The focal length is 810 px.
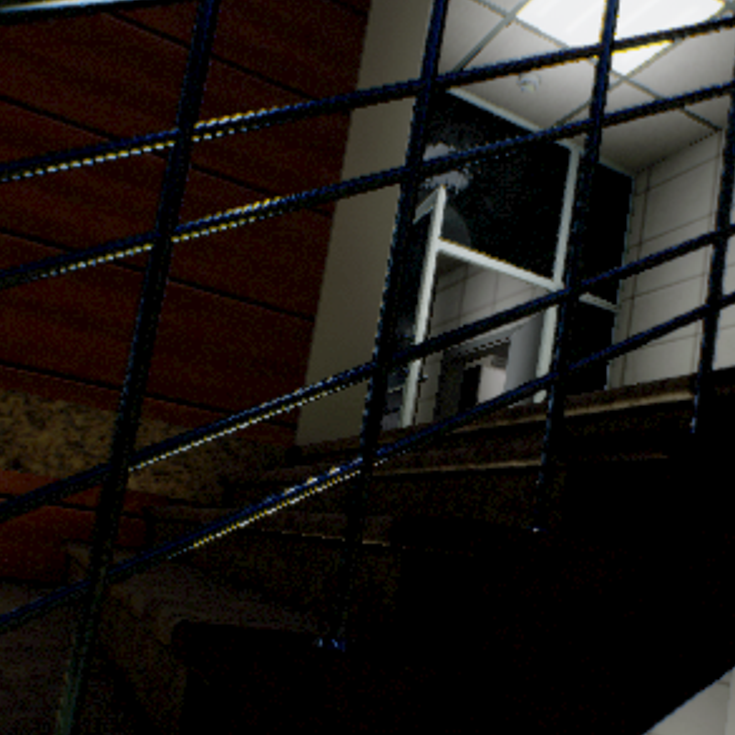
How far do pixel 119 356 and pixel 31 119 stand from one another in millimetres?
958

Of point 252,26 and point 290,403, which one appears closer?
point 290,403

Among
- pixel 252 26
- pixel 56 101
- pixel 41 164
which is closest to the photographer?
pixel 41 164

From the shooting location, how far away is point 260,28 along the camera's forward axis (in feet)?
12.9

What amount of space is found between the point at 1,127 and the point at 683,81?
4623 mm

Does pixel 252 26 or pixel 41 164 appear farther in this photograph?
pixel 252 26

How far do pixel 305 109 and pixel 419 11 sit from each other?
3514 millimetres

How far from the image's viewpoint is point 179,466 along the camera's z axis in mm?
3442

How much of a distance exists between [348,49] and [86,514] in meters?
2.44

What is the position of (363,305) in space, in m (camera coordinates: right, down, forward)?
(0.01, -0.26, 3.88)

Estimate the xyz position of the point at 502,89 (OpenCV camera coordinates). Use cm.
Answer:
(109, -210, 655)

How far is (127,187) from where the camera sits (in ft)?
11.8

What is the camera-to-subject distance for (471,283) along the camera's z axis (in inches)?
389

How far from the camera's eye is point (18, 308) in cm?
335

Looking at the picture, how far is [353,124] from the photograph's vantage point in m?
4.00

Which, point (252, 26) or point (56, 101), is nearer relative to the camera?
point (56, 101)

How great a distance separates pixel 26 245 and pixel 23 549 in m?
1.18

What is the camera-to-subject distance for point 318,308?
12.4 ft

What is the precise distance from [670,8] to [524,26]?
0.99 meters

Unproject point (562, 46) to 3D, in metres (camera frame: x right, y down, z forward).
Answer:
(1.42, -2.21, 5.93)

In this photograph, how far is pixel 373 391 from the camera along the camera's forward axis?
1007mm

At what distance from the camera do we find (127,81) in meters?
3.66

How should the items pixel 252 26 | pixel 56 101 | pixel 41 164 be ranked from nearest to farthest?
1. pixel 41 164
2. pixel 56 101
3. pixel 252 26
